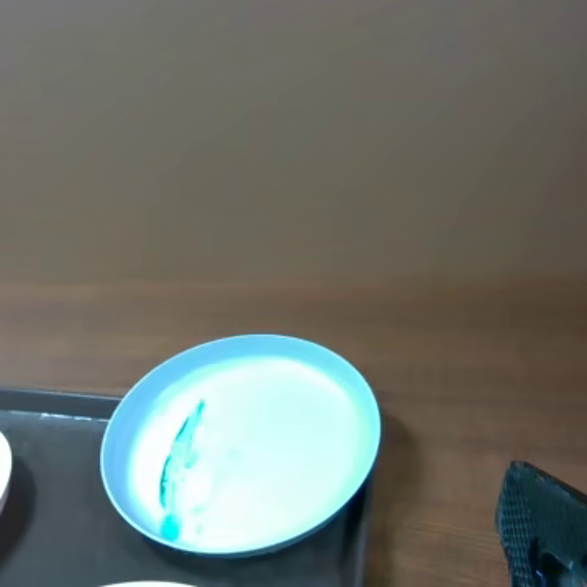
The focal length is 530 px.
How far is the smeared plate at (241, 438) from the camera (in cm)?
33.6
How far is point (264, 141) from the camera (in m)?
0.567
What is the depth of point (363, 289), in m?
0.588
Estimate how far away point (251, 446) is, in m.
0.357
